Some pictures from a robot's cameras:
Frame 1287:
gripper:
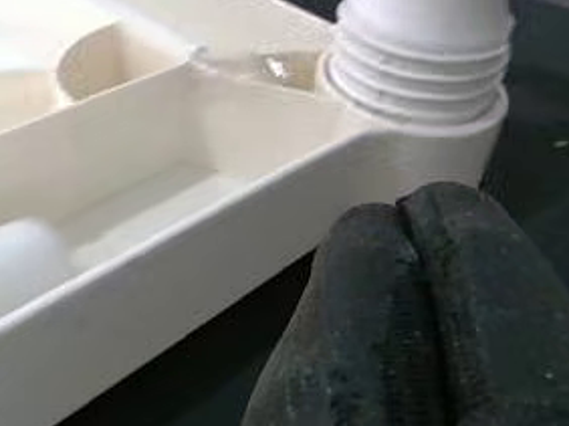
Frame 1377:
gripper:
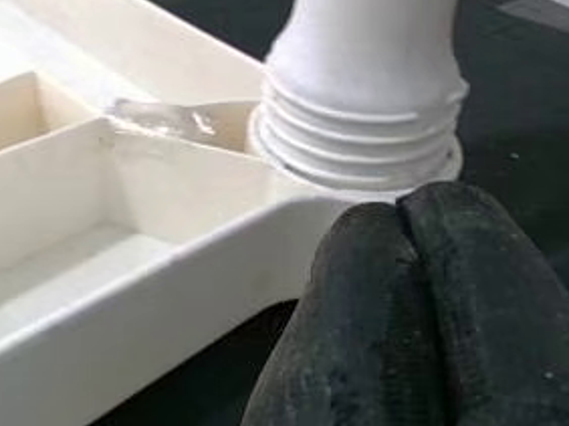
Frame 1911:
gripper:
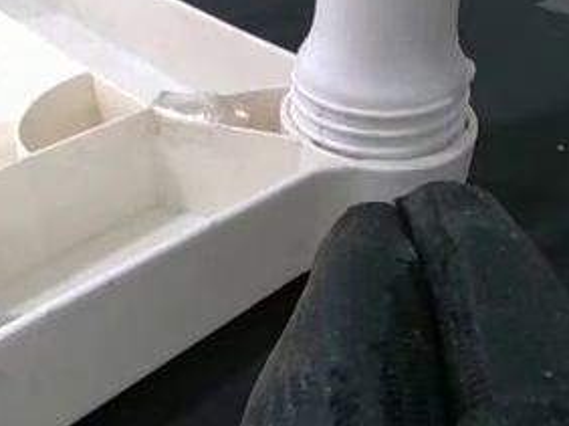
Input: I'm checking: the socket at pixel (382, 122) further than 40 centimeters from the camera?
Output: no
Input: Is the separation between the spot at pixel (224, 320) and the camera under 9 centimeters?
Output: no
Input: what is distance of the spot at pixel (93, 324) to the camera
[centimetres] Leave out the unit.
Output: 18.8
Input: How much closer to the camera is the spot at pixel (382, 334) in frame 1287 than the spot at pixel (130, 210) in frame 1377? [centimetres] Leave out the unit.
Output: 16.5
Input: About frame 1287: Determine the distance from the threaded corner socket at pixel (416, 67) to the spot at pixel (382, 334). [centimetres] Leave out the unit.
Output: 15.9
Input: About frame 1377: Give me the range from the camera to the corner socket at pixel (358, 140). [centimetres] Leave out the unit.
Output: 20.2
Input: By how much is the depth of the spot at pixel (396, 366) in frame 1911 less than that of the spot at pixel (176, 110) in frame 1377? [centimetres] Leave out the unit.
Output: 15.7
